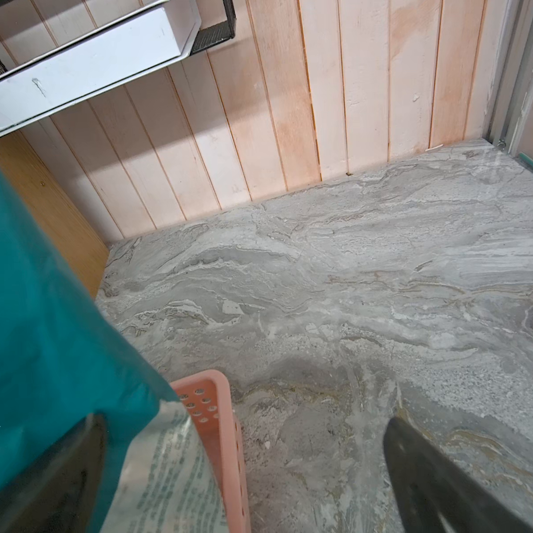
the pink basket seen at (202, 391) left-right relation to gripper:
Left.
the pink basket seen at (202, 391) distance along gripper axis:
5 in.
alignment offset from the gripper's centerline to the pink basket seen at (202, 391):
2 in to the left; 5 in down.
